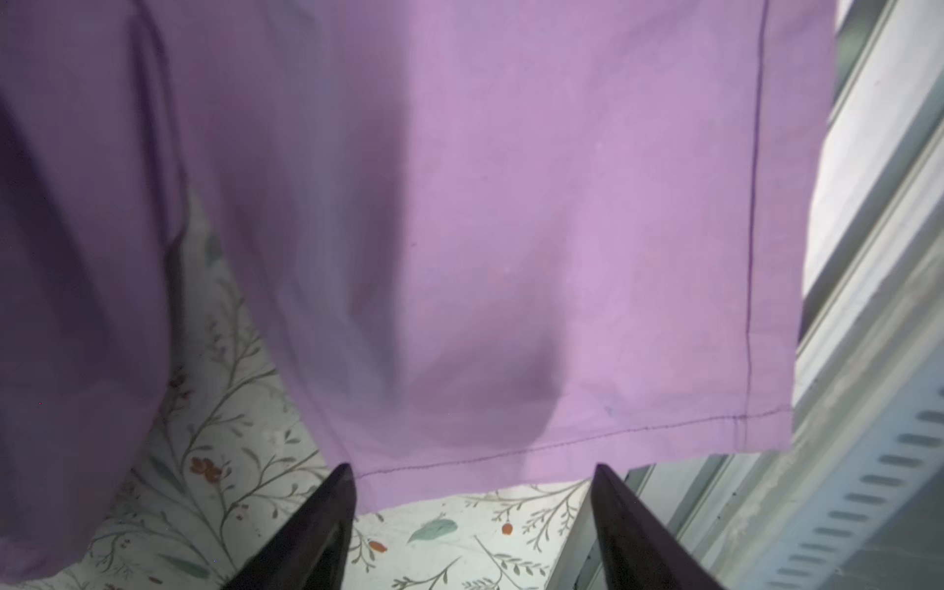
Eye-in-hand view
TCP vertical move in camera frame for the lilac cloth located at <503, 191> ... Up
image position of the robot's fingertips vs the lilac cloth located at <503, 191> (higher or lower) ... Lower
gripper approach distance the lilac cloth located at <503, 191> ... 1.5 inches
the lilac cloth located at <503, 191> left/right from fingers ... Right by 0.4 inches
